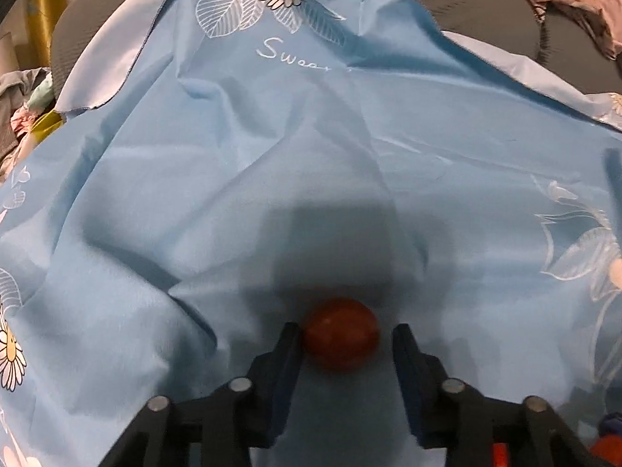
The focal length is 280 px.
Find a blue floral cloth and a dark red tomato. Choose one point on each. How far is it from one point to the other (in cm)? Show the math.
Blue floral cloth: pixel (304, 166), depth: about 14.1 cm
Dark red tomato: pixel (341, 339), depth: about 10.3 cm
Difference across the image: about 8.1 cm
Depth difference = 14.1 - 10.3 = 3.8 cm
Distance = sqrt(difference across the image^2 + depth difference^2) = sqrt(8.1^2 + 3.8^2) = 8.9 cm
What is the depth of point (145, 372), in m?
0.080
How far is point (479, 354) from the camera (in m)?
0.134
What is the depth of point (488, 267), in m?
0.130
